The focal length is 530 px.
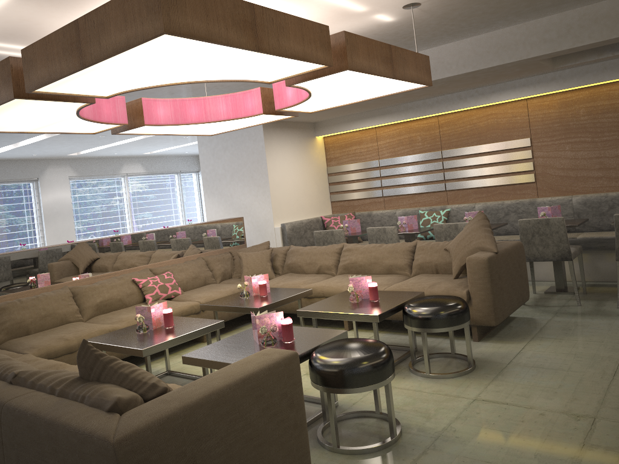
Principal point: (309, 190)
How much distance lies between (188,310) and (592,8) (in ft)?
13.8

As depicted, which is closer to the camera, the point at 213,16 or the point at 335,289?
the point at 213,16

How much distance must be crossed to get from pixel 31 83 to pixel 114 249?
2.56m

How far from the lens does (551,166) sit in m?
5.92

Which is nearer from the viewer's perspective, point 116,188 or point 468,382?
point 468,382

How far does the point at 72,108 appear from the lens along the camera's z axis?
3.33m

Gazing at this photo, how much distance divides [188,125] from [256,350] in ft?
7.81

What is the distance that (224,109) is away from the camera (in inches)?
178

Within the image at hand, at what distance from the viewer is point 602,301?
4.55 meters

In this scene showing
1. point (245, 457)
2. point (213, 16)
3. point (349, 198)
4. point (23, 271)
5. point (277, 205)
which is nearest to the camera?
point (245, 457)

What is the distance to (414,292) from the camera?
3836 millimetres

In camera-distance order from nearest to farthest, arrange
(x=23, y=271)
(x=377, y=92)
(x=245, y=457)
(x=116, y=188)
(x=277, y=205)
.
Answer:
(x=245, y=457) < (x=377, y=92) < (x=23, y=271) < (x=277, y=205) < (x=116, y=188)

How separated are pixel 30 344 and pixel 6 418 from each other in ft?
6.81

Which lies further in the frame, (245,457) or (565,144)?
(565,144)

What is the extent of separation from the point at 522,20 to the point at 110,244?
13.9 feet

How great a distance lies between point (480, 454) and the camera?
91.5 inches

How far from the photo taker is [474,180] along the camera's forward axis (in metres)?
6.45

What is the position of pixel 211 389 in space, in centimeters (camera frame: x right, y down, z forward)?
(-32, 65, 173)

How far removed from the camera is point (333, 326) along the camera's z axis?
476 cm

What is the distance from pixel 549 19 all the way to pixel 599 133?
163cm

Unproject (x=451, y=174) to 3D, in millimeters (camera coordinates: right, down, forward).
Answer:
(1762, -186, 6615)

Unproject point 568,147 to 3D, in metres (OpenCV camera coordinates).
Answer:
(2.81, -0.47, 5.81)

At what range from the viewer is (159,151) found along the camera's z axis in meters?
12.2
